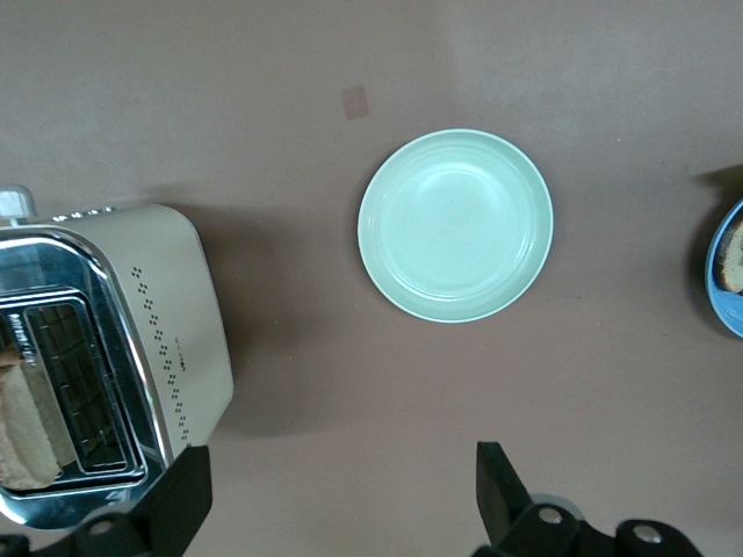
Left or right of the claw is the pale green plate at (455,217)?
Hmm, right.
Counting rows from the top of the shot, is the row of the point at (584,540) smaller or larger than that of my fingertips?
The row number is larger for the point at (584,540).
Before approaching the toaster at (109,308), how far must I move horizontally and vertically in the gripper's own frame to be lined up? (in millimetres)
Move the gripper 177 mm left and 32 mm up.
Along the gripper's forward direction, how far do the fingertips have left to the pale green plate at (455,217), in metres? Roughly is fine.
Estimated 0.32 m.
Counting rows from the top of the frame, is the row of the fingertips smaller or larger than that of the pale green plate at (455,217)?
The row number is larger for the fingertips.
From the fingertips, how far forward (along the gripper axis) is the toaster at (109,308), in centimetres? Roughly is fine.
Looks like 15 cm.
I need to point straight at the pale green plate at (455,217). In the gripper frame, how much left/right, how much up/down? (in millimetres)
You'd move 94 mm right and 104 mm up.
